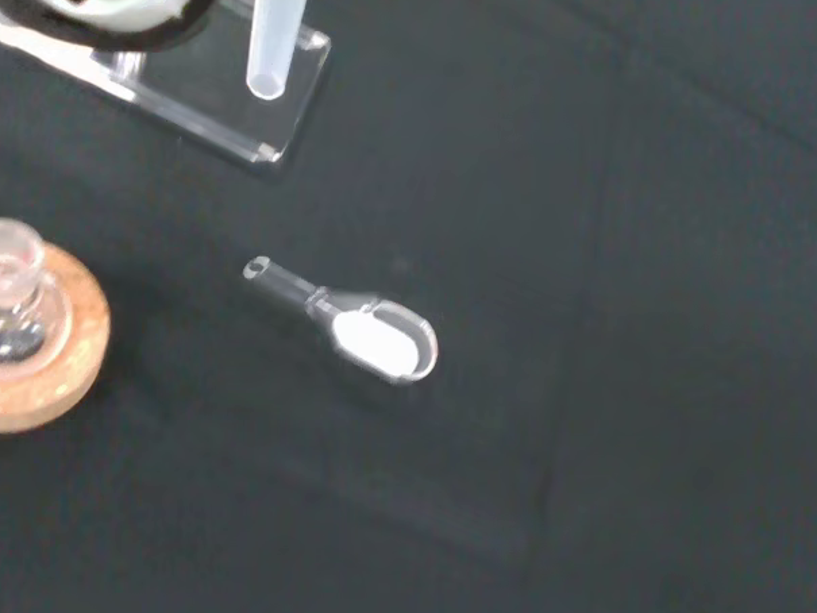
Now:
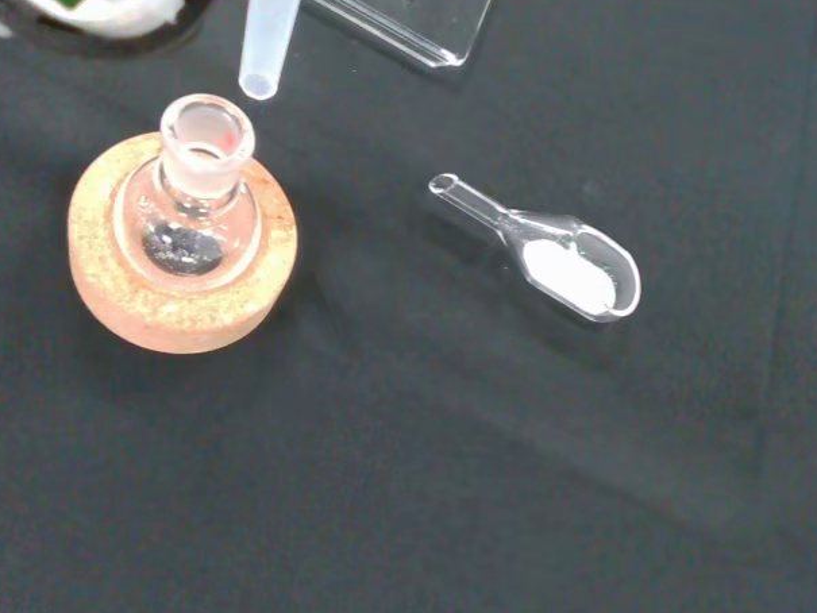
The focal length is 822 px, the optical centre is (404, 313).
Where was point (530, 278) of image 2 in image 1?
[337, 349]
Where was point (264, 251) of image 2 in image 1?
[75, 340]
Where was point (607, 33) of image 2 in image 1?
[417, 123]
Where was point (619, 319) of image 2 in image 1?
[417, 380]
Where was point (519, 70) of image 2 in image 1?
[334, 160]
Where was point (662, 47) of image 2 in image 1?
[468, 134]
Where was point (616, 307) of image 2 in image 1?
[416, 370]
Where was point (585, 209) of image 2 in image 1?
[393, 282]
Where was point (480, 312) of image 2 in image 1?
[292, 379]
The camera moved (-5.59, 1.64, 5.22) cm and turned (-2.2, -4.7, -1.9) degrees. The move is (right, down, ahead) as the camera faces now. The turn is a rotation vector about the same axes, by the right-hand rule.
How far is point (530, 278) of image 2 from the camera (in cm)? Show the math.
In image 1: (337, 349)
Lens distortion: small
With the camera's turn undone = (337, 349) rotated by (2.2, 4.7, 1.9) degrees = (404, 316)
Shift in x = 404 − 530 = -126 px
Pixels from centre = 404 − 404 = 0 px
Depth = (focal length × move right − pixels from centre × move ahead) ÷ shift = (822 × (-5.59) − 0 × 5.22) ÷ (-126) = (-4594.98 − 0) ÷ (-126) = -4594.98 ÷ (-126) = 36.5 cm
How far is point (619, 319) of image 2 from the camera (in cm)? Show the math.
In image 1: (417, 380)
Lens distortion: small
With the camera's turn undone = (417, 380) rotated by (2.2, 4.7, 1.9) degrees = (483, 350)
Shift in x = 483 − 619 = -136 px
Pixels from centre = 483 − 404 = 79 px
Depth = (focal length × move right − pixels from centre × move ahead) ÷ shift = (822 × (-5.59) − 79 × 5.22) ÷ (-136) = (-4594.98 − 412.38) ÷ (-136) = -5007.36 ÷ (-136) = 36.8 cm
